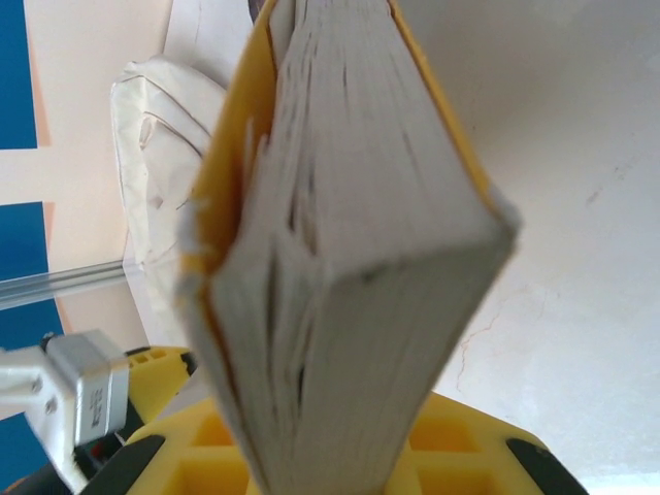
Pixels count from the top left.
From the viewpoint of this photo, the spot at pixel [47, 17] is 42.2 centimeters away.
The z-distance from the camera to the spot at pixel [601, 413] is 17.5 centimeters.
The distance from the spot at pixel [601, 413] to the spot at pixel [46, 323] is 93.8 centimeters.
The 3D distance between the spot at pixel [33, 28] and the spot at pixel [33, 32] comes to 0.5 centimeters.
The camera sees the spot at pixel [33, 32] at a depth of 42.9 centimeters.
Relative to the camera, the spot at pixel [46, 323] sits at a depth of 80.9 centimeters.
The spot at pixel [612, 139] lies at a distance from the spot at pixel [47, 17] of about 52.5 centimeters.
